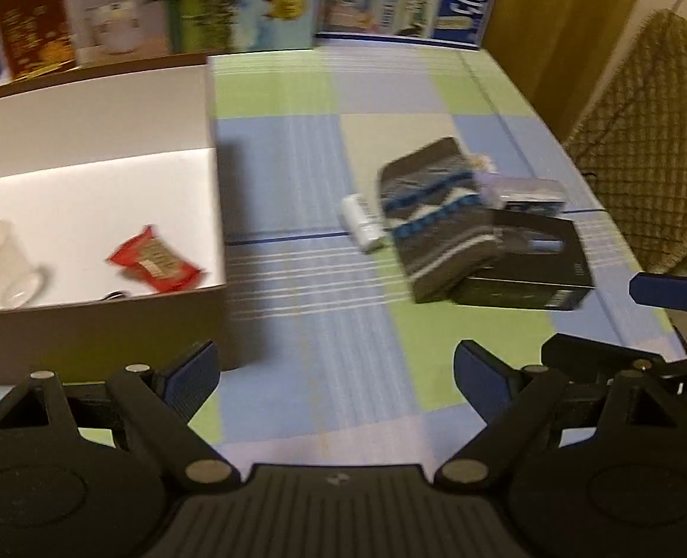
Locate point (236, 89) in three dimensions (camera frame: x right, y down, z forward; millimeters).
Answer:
(-133, -233, 493)

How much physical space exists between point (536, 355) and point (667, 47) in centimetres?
76.6

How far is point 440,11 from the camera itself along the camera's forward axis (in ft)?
1.87

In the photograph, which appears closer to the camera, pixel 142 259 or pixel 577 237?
pixel 142 259

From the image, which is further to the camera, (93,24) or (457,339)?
(93,24)

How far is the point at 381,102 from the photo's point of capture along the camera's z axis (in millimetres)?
514

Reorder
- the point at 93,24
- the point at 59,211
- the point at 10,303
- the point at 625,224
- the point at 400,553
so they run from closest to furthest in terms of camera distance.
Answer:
the point at 400,553 → the point at 10,303 → the point at 59,211 → the point at 93,24 → the point at 625,224

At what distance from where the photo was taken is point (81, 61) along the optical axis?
0.47 m

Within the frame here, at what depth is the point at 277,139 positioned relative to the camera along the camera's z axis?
1.491ft

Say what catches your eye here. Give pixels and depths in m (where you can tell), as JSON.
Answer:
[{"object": "brown cardboard box", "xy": [208, 243]}, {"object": "flat black box", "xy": [531, 278], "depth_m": 0.344}, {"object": "crinkly red snack packet", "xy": [155, 261], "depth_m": 0.323}, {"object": "striped grey sock", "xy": [437, 225], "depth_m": 0.361}]

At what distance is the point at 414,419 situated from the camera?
310 mm

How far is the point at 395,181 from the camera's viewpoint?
1.324 ft

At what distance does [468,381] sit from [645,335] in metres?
0.37

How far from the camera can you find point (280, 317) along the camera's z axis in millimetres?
344

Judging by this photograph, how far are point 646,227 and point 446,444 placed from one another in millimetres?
769

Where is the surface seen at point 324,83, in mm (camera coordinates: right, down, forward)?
(-24, -251, 521)

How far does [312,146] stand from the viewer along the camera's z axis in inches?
17.93

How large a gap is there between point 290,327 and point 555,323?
240 mm
